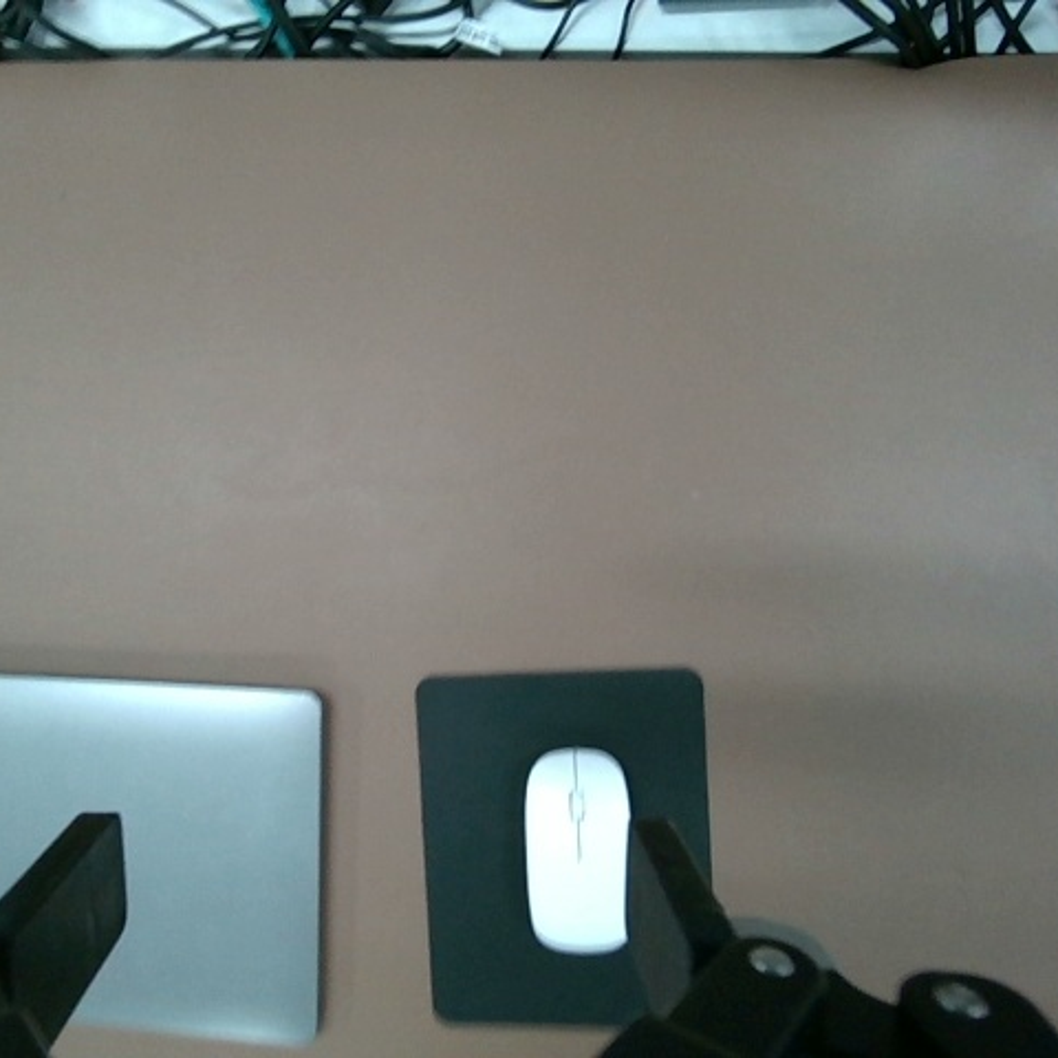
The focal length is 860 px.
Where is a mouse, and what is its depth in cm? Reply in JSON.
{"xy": [576, 794], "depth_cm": 46.8}
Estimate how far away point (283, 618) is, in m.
0.515
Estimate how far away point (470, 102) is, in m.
0.498
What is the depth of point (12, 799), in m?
0.529
